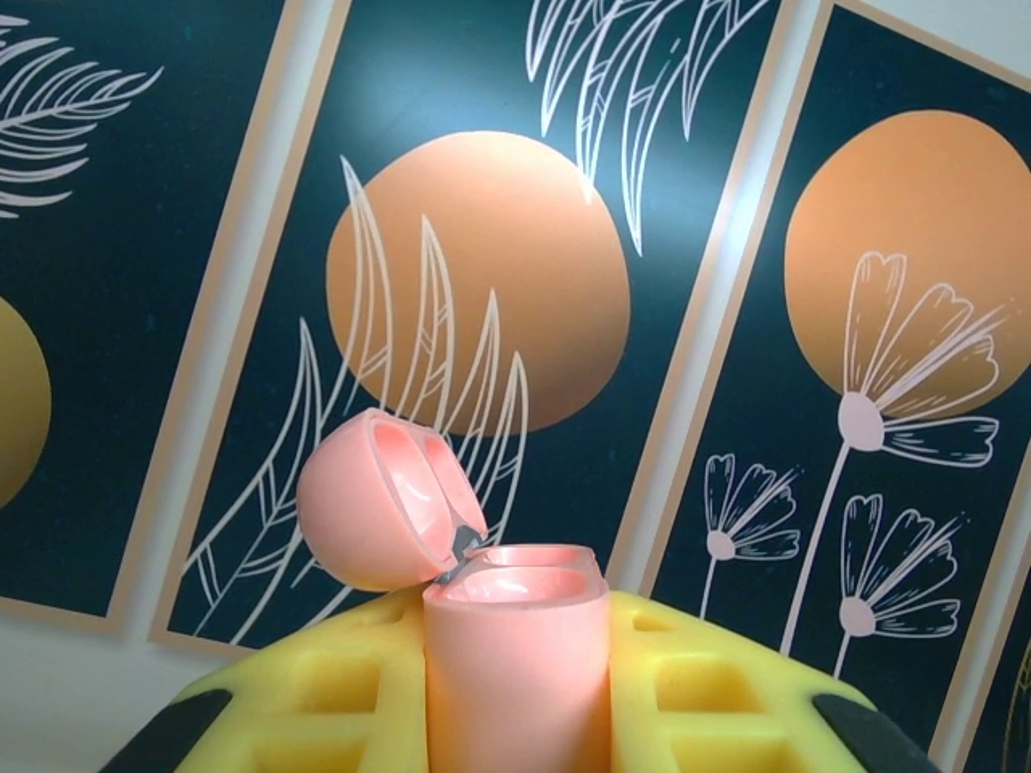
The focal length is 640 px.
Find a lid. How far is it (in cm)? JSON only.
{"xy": [379, 501], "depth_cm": 6.6}
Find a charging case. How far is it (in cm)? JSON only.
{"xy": [516, 694], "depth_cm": 6.3}
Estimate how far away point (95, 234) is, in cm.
43.1
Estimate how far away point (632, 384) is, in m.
0.50
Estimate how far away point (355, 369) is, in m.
0.47
